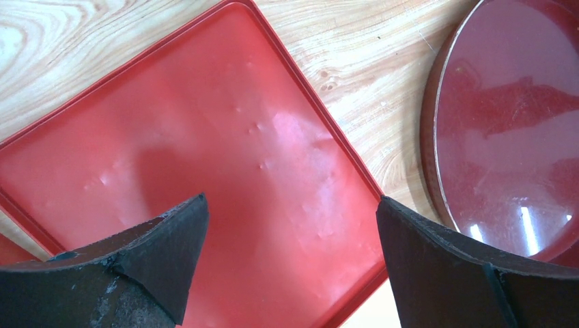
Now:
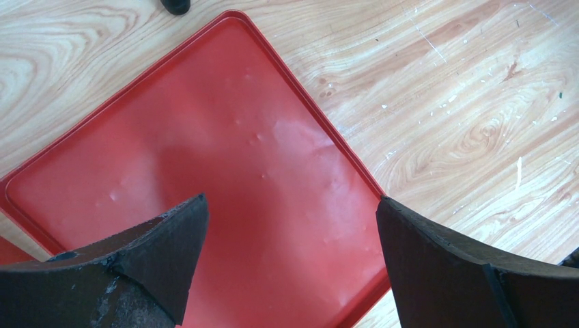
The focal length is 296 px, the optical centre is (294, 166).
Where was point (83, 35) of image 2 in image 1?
[79, 7]
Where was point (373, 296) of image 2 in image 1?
[364, 292]
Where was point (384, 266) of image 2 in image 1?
[378, 264]
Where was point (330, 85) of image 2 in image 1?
[332, 79]
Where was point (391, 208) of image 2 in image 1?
on the gripper
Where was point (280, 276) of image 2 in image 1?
[274, 269]
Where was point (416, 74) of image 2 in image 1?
[414, 74]
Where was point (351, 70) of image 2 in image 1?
[352, 66]
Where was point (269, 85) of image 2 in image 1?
[271, 74]
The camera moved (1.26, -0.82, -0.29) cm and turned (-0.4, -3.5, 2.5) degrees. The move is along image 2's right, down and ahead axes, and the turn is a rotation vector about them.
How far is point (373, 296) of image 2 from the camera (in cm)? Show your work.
In image 1: (364, 292)
Lens distortion: small
Corrected for the turn = (364, 292) rotated by (0.4, 3.5, -2.5) degrees = (389, 288)
Parallax in x = 389 - 373 = 16 px
Pixels from centre = 389 - 294 = 95 px
Depth = (focal length * move right - pixels from centre * move ahead) / parallax = (296 * 1.26 - 95 * (-0.29)) / 16 = (372.96 - (-27.55)) / 16 = 400.51 / 16 = 25.0 cm
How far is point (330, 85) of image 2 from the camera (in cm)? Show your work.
In image 1: (332, 79)
Lens distortion: small
Corrected for the turn = (332, 79) rotated by (0.4, 3.5, -2.5) degrees = (347, 74)
Parallax in x = 347 - 330 = 17 px
Pixels from centre = 347 - 294 = 53 px
Depth = (focal length * move right - pixels from centre * move ahead) / parallax = (296 * 1.26 - 53 * (-0.29)) / 17 = (372.96 - (-15.37)) / 17 = 388.33 / 17 = 22.8 cm
